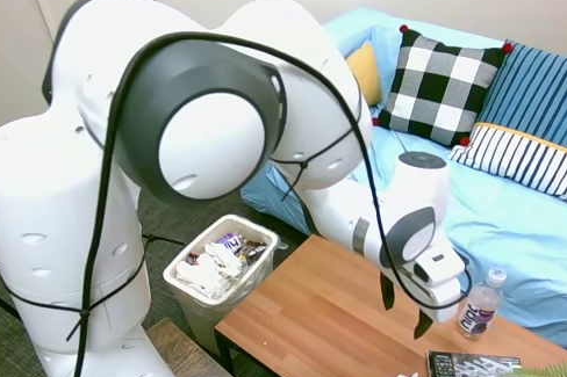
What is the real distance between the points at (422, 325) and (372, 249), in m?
0.250
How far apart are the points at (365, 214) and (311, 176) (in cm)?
19.0
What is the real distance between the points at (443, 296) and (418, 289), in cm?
5.6
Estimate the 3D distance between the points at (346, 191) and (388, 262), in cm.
11.7
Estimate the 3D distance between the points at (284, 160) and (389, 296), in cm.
50.9
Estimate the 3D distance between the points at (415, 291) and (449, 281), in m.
0.072
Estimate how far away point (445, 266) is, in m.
0.680
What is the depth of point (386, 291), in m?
0.860
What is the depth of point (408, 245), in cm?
60.4
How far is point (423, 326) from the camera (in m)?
0.790
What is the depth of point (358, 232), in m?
0.615
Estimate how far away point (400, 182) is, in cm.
61.6
